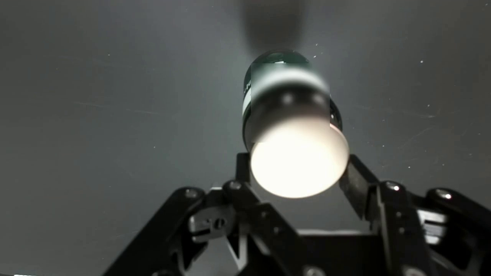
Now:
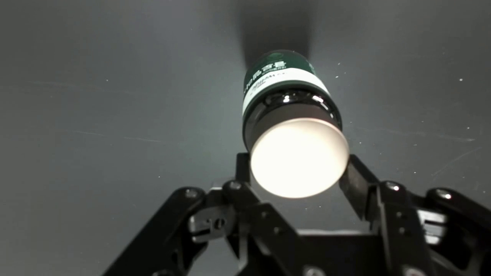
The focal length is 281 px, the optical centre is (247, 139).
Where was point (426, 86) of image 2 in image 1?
[392, 67]
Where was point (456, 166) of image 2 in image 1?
[419, 140]
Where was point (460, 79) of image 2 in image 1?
[421, 61]
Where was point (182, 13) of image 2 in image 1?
out of view
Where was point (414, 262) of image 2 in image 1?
on the gripper
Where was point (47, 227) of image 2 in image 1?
[48, 195]
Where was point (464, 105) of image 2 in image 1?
[424, 84]
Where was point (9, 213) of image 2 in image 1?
[11, 181]
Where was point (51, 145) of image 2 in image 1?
[54, 116]
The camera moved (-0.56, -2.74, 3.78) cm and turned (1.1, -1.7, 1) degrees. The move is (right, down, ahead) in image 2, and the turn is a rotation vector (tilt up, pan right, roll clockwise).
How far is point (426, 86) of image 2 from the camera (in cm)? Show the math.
In image 1: (392, 67)
Lens distortion: small
Corrected for the turn = (392, 67) rotated by (-1.1, 1.7, -1) degrees = (401, 69)
Shift in x = 401 - 426 = -25 px
Pixels from centre = 401 - 247 = 154 px
Depth = (focal length * move right - pixels from centre * move ahead) / shift = (281 * (-0.56) - 154 * 3.78) / (-25) = (-157.36 - 582.12) / (-25) = -739.48 / (-25) = 29.6 cm
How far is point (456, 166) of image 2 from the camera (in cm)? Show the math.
In image 1: (419, 140)
Lens distortion: small
Corrected for the turn = (419, 140) rotated by (-1.1, 1.7, -1) degrees = (431, 142)
Shift in x = 431 - 456 = -25 px
Pixels from centre = 431 - 247 = 184 px
Depth = (focal length * move right - pixels from centre * move ahead) / shift = (281 * (-0.56) - 184 * 3.78) / (-25) = (-157.36 - 695.52) / (-25) = -852.88 / (-25) = 34.1 cm
